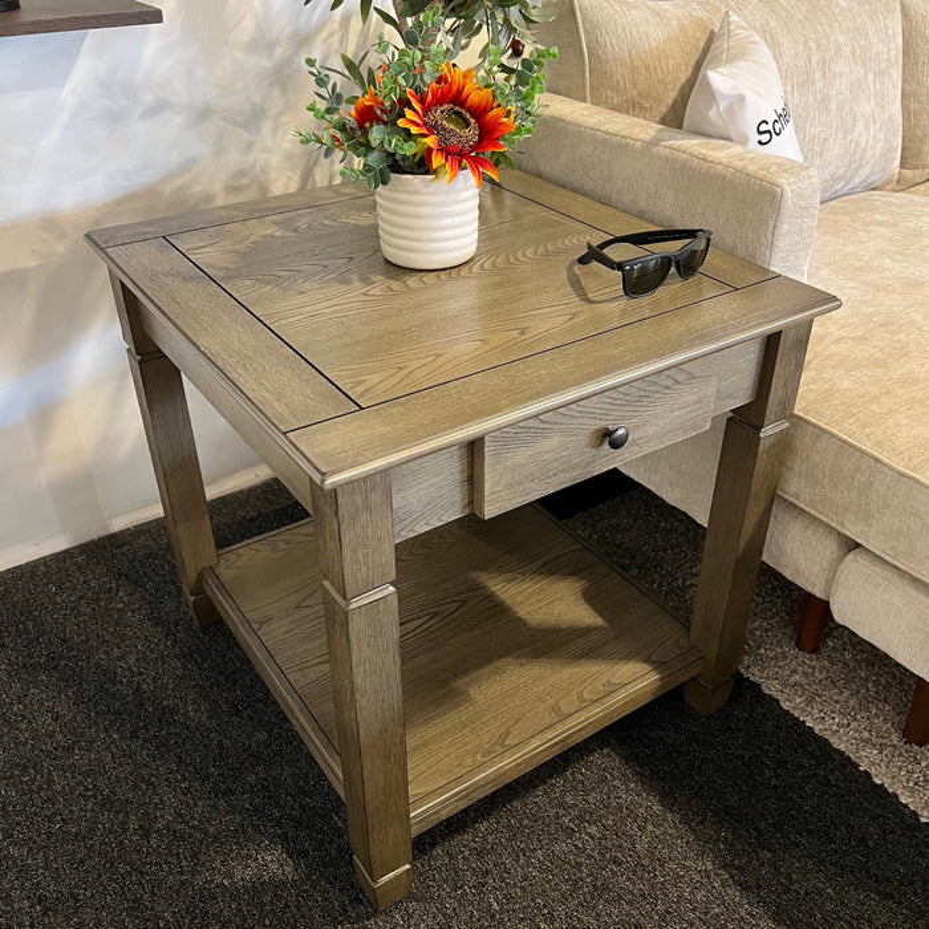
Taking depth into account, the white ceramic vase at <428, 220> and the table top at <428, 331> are 0.16 metres apart.
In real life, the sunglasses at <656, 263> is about 0.15 metres long.
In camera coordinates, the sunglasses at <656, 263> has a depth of 1.54 metres.
